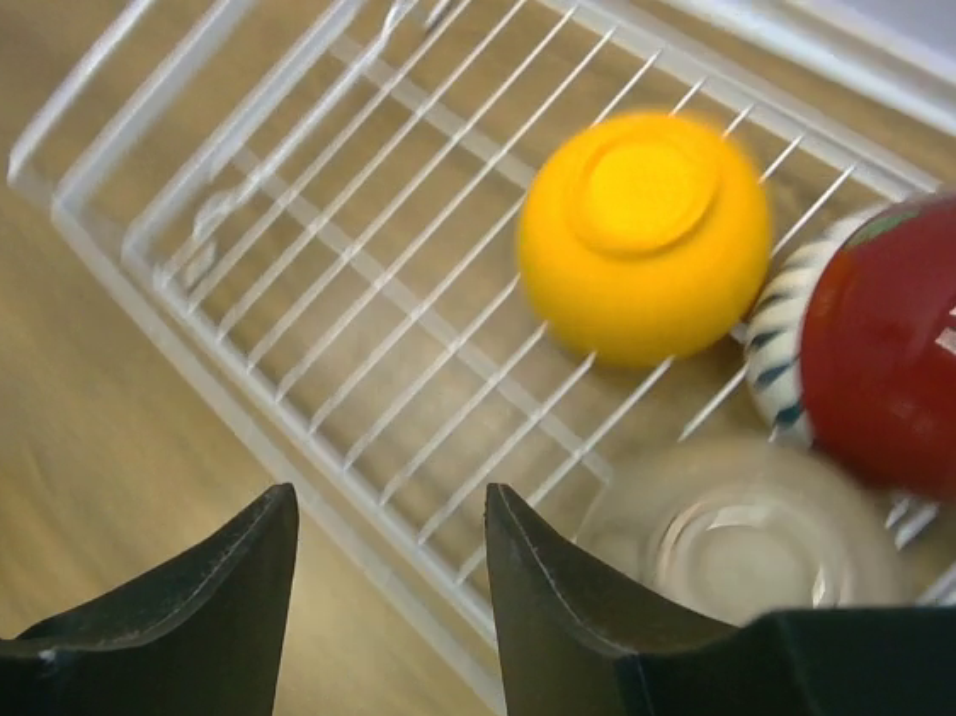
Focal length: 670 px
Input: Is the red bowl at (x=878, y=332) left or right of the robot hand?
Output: right
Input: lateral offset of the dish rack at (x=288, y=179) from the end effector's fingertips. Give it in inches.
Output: 3 inches to the left
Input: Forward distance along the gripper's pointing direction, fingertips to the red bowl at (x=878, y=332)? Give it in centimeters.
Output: approx. 7 centimeters
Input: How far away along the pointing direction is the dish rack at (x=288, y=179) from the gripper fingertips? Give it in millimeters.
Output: approx. 306 millimeters
